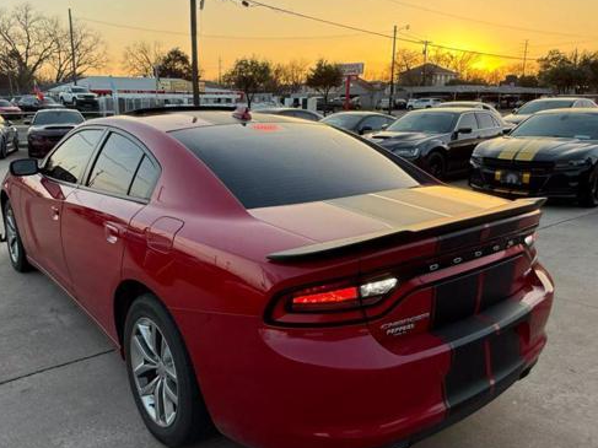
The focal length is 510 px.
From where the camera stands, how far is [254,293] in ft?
5.65

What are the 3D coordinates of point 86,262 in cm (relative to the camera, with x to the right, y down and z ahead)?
(-127, 23, 295)

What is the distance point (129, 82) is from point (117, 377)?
53948 millimetres

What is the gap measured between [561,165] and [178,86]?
52.0 metres

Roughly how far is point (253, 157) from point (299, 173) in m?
0.25

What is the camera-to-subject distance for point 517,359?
7.22 feet

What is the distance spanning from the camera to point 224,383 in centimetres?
188

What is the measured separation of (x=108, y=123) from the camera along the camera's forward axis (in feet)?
10.5

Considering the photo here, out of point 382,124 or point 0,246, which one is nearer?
point 0,246

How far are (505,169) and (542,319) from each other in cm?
628

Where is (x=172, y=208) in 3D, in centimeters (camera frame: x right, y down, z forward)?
(-58, -7, 228)

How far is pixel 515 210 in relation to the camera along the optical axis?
2.24 m

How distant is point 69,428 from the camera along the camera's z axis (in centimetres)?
249

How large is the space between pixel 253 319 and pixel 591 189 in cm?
788

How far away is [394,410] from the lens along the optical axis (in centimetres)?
175

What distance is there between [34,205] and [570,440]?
3779 mm

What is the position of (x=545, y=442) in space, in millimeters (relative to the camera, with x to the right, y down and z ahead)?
(1187, 1055, 2553)

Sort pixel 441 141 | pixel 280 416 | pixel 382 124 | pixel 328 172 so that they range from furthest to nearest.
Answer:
1. pixel 382 124
2. pixel 441 141
3. pixel 328 172
4. pixel 280 416

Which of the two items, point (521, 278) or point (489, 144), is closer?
point (521, 278)

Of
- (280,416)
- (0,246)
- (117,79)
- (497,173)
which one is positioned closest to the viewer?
(280,416)

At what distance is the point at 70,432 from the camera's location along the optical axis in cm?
247

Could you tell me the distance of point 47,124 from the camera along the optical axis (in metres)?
14.0

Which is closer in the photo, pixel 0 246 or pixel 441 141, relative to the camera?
pixel 0 246
